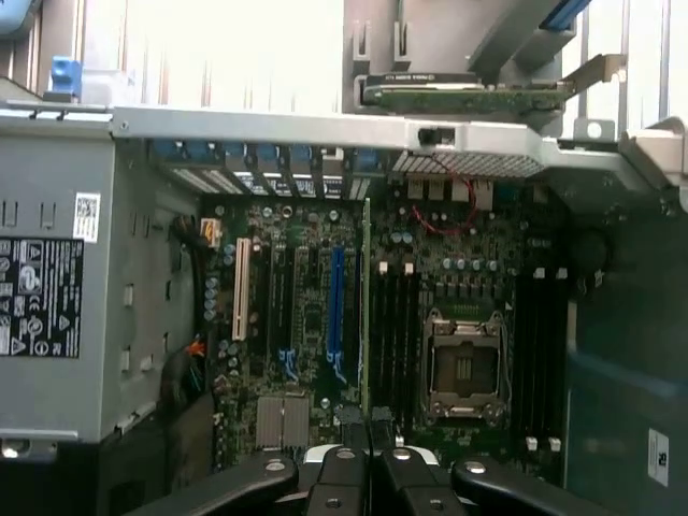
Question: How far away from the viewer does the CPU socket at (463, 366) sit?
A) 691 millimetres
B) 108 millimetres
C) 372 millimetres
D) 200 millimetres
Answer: C

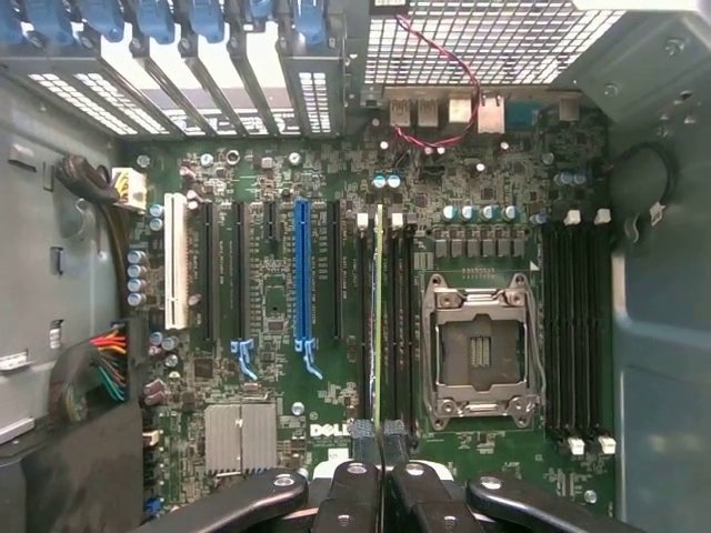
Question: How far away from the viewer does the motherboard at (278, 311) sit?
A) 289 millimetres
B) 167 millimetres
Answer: A

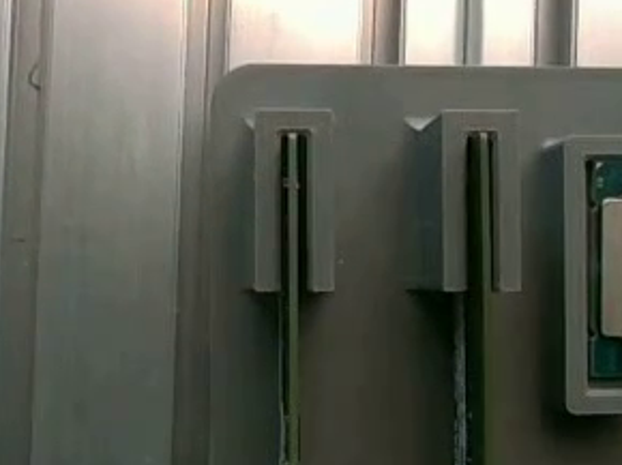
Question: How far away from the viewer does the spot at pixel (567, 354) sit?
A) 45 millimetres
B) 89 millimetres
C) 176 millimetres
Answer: C

